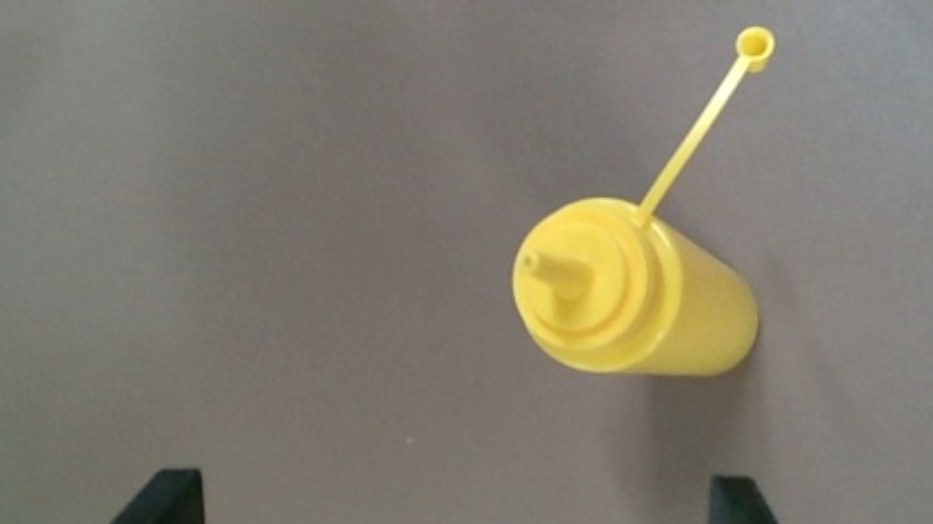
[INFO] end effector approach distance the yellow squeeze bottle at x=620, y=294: 5 centimeters
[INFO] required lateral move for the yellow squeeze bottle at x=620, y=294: right
